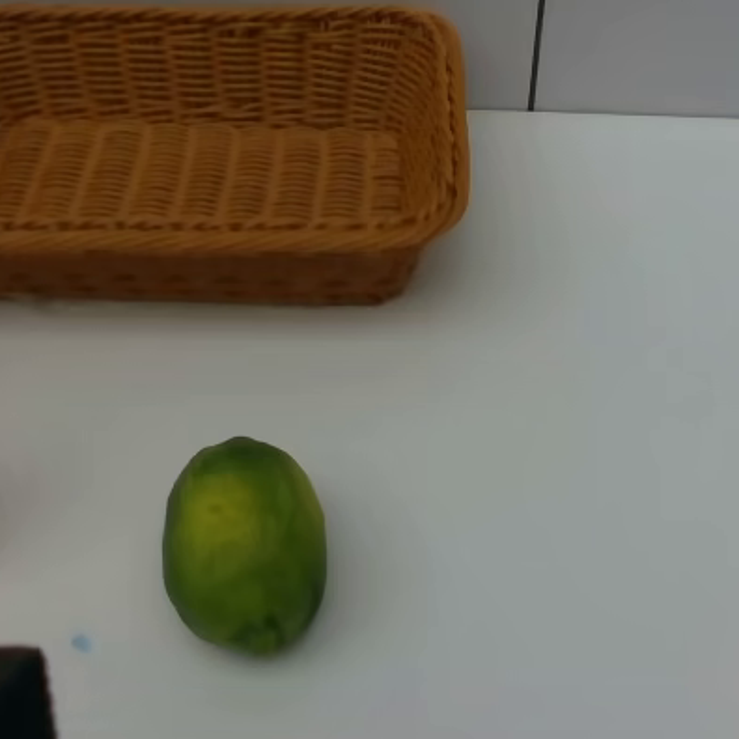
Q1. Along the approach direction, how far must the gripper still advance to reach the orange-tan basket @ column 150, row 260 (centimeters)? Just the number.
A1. 40.3

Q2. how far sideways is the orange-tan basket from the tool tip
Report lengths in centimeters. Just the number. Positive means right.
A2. -11.7

